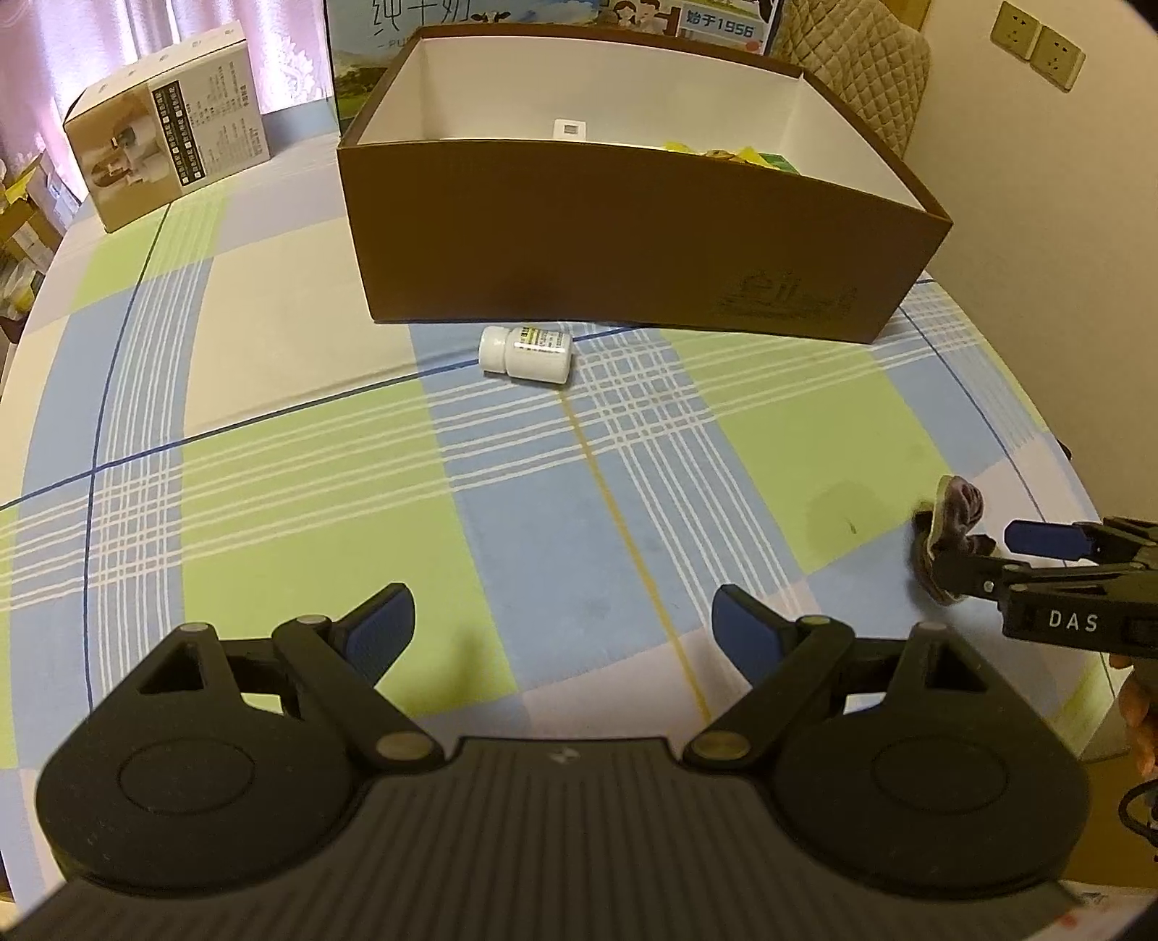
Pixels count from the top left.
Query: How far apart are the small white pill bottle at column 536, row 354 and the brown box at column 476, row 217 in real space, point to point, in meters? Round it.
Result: Roughly 0.08 m
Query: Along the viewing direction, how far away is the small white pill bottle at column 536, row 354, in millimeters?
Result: Roughly 273 mm
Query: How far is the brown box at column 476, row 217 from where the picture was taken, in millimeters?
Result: Roughly 242 mm
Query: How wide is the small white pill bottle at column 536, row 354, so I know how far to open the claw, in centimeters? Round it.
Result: Roughly 3 cm
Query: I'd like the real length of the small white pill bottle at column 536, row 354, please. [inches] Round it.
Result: Roughly 2 in
